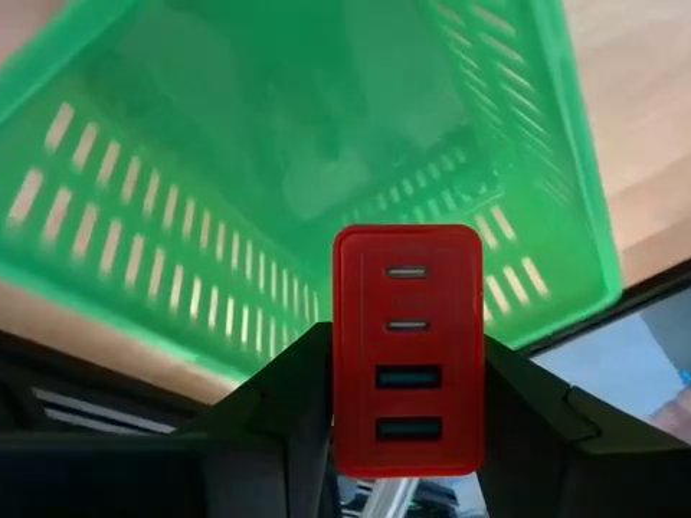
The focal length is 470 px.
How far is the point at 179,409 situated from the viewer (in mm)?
255

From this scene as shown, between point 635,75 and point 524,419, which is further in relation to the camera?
point 635,75

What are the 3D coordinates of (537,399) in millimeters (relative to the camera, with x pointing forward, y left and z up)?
(69, -29, -21)

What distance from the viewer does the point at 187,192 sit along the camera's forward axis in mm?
147

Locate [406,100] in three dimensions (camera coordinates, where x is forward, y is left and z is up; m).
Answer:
(0.146, -0.019, 0.050)

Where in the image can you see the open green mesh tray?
(245, 158)

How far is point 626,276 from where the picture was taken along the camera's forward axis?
261 mm

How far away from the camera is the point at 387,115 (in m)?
0.150

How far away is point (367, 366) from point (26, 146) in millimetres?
93

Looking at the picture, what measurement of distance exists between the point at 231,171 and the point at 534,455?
120mm

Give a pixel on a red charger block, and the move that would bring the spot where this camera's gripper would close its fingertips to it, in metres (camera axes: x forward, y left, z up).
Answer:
(405,346), offset (-0.028, 0.001, 0.005)

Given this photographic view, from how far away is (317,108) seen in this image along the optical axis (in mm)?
143

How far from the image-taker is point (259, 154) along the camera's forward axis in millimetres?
150

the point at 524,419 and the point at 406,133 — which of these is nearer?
the point at 524,419

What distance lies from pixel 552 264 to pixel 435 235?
0.081 meters

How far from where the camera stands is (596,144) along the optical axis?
0.181m

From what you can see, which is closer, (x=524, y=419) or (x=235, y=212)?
(x=524, y=419)

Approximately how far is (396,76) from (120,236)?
9.1cm

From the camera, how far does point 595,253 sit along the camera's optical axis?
0.434 ft
